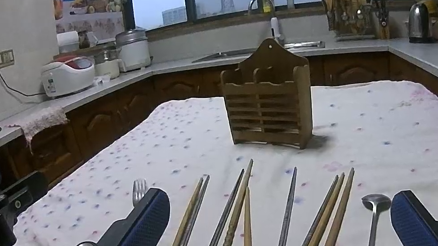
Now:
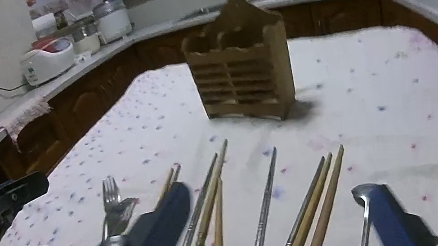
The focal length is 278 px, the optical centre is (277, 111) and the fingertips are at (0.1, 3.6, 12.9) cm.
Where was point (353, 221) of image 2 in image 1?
[362, 219]
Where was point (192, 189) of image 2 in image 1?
[220, 194]
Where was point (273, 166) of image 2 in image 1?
[294, 180]
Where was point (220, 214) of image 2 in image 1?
[248, 213]
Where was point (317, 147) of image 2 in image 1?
[332, 169]
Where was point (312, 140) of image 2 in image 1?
[327, 164]
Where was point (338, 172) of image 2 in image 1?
[350, 186]
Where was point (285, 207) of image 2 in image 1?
[305, 209]
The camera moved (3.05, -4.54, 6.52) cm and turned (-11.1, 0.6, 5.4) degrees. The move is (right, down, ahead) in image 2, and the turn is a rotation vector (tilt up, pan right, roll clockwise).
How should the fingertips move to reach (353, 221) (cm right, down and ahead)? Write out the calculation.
In image 1: (362, 219)
Lens distortion: noticeable, but triangulation still works here
Corrected for the turn = (362, 219) rotated by (11.1, -0.6, -5.4) degrees = (361, 153)
Disparity in y = 153 - 221 = -68 px
Pixels from centre = 153 - 111 = 42 px
Depth = (focal length × move down - pixels from centre × move ahead) / disparity = (278 × (-4.54) - 42 × 6.52) / (-68) = (-1262.12 - 273.84) / (-68) = -1535.96 / (-68) = 22.6 cm
Right of the camera ≈ 6.7 cm
Down from the camera ≈ 9.7 cm
Offset = (right, down, depth) - fingertips = (6.7, 9.7, 22.6) - (0.1, 3.6, 12.9) = (6.6, 6.1, 9.7) cm
Between the fingers? no
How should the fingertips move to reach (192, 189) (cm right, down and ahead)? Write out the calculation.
In image 1: (220, 194)
Lens distortion: small
Corrected for the turn = (220, 194) rotated by (11.1, -0.6, -5.4) degrees = (225, 143)
Disparity in y = 143 - 189 = -46 px
Pixels from centre = 143 - 111 = 32 px
Depth = (focal length × move down - pixels from centre × move ahead) / disparity = (278 × (-4.54) - 32 × 6.52) / (-46) = (-1262.12 - 208.64) / (-46) = -1470.76 / (-46) = 32.0 cm
Right of the camera ≈ -10.4 cm
Down from the camera ≈ 9.6 cm
Offset = (right, down, depth) - fingertips = (-10.4, 9.6, 32.0) - (0.1, 3.6, 12.9) = (-10.5, 6.0, 19.1) cm
Between the fingers? no
